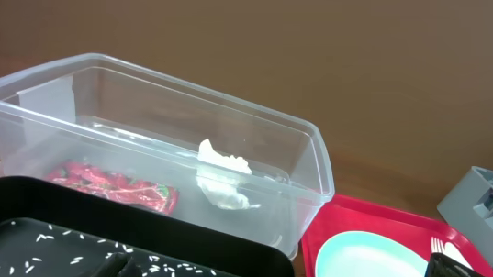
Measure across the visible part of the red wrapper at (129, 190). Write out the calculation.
Real size ≈ 12.9 cm
Endpoints: (54, 170), (176, 203)
Size in the image = √((176 − 54)² + (203 − 170)²) = 126 px
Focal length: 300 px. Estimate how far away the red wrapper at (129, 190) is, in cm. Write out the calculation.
Depth = focal length × real size / size in the image = 300 × 12.9 / 126 = 30.7 cm
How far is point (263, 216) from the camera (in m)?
0.287
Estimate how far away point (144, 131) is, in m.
0.428
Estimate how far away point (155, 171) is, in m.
0.265
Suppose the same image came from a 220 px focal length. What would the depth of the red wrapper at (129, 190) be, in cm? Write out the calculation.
Depth = focal length × real size / size in the image = 220 × 12.9 / 126 = 22.5 cm
